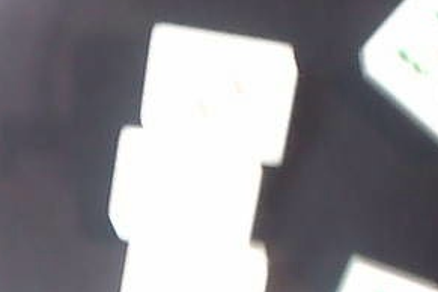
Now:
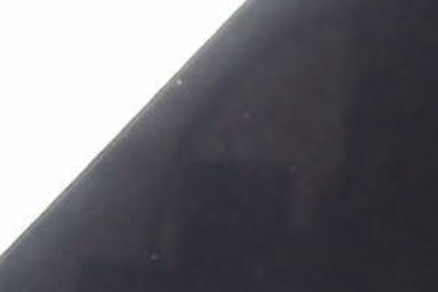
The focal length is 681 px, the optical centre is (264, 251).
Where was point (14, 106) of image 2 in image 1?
out of view
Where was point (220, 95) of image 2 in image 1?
out of view
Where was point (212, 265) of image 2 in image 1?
out of view
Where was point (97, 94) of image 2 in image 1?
out of view
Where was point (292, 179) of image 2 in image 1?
out of view
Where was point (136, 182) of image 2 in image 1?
out of view
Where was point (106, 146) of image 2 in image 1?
out of view
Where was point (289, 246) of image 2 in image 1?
out of view
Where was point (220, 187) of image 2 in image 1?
out of view
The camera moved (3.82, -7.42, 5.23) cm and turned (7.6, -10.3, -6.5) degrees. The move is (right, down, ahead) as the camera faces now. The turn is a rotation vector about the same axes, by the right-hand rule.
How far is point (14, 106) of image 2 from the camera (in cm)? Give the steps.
Match in image 1: out of view, so can't triangulate
Depth ≈ 20.3 cm
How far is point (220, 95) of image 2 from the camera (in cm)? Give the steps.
Match in image 1: out of view, so can't triangulate
Depth ≈ 18.6 cm
